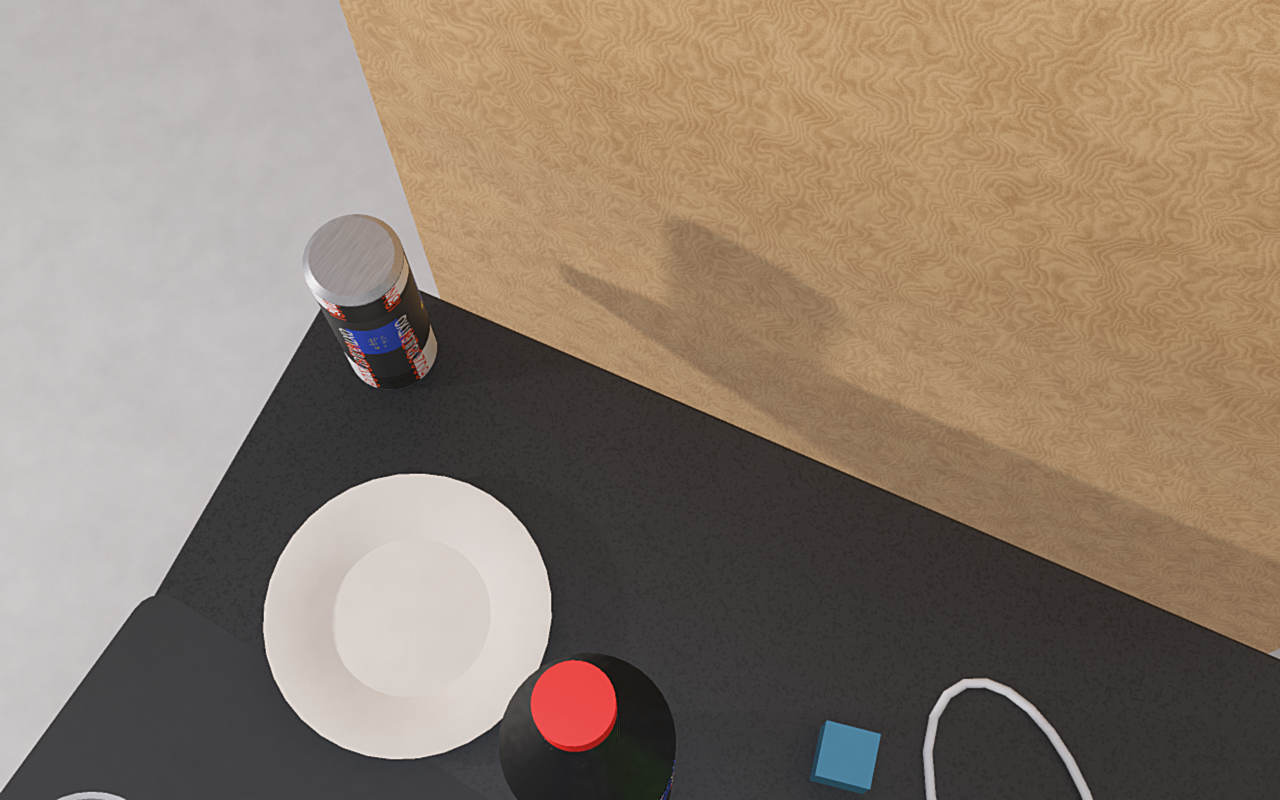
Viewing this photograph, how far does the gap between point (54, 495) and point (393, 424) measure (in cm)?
87.3

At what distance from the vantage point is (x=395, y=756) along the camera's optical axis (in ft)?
2.592

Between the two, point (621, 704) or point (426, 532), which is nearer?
point (621, 704)

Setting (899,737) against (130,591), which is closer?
(899,737)

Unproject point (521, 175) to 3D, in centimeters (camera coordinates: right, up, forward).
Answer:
(-7.1, 13.4, 87.6)

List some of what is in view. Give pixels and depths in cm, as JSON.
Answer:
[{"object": "plate", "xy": [406, 616], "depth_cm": 82.8}, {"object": "block", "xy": [845, 757], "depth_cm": 77.5}]

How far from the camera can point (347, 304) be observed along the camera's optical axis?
756mm

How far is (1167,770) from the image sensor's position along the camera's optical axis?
31.50 inches

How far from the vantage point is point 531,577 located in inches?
32.47

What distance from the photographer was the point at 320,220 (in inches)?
66.89

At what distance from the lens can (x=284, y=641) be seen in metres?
0.814

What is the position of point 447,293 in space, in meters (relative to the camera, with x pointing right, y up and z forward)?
(-0.149, 0.082, 1.130)

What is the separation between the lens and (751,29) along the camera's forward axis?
636 millimetres

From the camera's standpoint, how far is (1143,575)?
1.018 metres

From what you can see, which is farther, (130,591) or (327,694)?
(130,591)

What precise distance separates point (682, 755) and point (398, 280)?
30.1 centimetres

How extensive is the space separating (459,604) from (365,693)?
7.1 cm

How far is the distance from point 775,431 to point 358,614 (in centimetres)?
37.7
